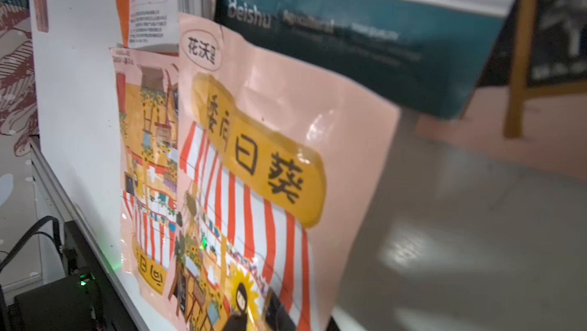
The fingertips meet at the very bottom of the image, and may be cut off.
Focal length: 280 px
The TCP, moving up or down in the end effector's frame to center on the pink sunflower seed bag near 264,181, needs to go 0.04 m up.
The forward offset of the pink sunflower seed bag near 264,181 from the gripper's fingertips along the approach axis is 0.02 m.
